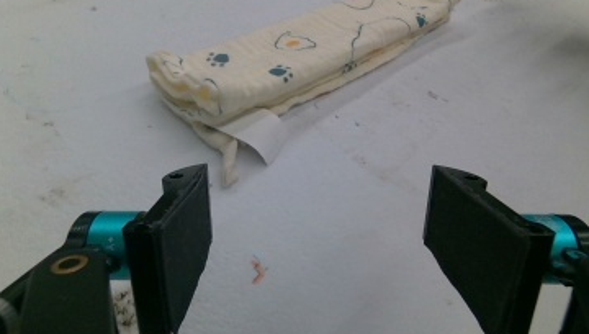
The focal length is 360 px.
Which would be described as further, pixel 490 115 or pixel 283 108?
pixel 490 115

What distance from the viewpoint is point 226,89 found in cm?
18.5

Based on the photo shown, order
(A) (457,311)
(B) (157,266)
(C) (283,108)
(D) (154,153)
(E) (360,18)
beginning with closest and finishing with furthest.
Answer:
(B) (157,266) < (A) (457,311) < (D) (154,153) < (C) (283,108) < (E) (360,18)

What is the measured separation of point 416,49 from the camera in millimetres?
312

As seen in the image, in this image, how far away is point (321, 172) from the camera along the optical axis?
203 mm

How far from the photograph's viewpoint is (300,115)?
23.5 centimetres

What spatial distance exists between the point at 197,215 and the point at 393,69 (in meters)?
0.24

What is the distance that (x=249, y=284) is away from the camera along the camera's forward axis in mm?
154

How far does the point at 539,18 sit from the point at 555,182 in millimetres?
260

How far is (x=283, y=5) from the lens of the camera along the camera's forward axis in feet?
1.11

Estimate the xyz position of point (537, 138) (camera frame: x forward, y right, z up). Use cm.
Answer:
(24.9, 16.8, 2.0)

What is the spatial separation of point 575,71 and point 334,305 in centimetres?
32.0

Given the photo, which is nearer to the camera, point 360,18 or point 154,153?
point 154,153

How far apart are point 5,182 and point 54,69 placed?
99mm

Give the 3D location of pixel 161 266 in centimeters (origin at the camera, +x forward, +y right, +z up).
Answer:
(6.9, -2.7, -2.0)

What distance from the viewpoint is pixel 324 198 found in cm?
19.1

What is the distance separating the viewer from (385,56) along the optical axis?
286 mm

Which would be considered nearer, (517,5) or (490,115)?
(490,115)

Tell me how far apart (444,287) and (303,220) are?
0.238ft

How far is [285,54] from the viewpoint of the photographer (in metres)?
0.24

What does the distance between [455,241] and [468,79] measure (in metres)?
0.24

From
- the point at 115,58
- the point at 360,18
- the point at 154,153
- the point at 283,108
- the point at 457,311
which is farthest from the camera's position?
the point at 360,18

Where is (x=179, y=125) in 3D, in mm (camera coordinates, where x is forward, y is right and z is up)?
(215, -70, 25)
